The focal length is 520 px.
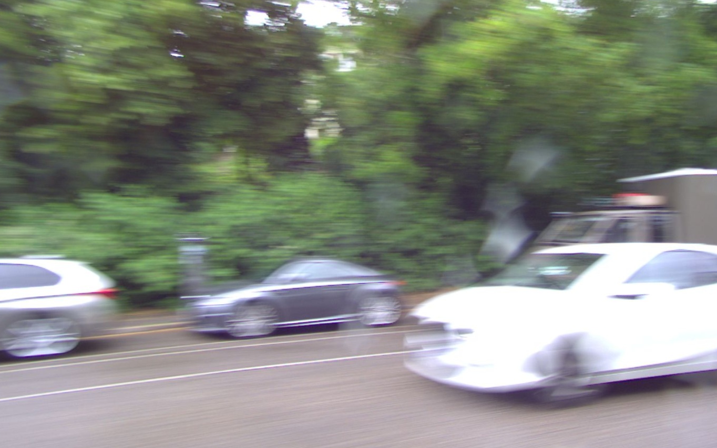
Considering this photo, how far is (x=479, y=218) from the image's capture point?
51.7ft

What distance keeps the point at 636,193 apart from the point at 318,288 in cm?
769

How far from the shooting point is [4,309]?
23.0 feet

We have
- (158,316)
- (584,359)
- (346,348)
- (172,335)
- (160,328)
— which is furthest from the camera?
(158,316)

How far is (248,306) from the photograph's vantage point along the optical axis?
28.9ft

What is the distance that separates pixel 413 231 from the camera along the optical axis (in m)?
14.8

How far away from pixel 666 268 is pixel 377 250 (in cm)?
918

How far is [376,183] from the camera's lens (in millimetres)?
15414

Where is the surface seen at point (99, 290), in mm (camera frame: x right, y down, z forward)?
(-3990, 982, 7830)

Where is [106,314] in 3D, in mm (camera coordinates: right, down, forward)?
(-3856, 1329, 7775)

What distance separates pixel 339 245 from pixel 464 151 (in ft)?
23.2

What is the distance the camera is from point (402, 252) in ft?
47.3

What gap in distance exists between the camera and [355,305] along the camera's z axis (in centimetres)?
975

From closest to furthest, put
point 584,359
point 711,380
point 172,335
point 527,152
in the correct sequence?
point 584,359
point 711,380
point 172,335
point 527,152

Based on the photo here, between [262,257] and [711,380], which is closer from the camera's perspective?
[711,380]

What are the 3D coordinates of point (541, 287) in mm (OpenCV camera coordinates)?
(1999, 663, 5659)

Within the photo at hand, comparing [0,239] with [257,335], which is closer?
[257,335]

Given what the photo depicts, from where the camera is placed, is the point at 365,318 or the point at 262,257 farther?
the point at 262,257

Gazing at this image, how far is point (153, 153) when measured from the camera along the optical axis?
14.4 m

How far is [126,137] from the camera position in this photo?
43.8 feet

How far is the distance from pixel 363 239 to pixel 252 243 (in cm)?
308

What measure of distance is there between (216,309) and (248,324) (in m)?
0.72

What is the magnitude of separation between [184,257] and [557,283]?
915cm
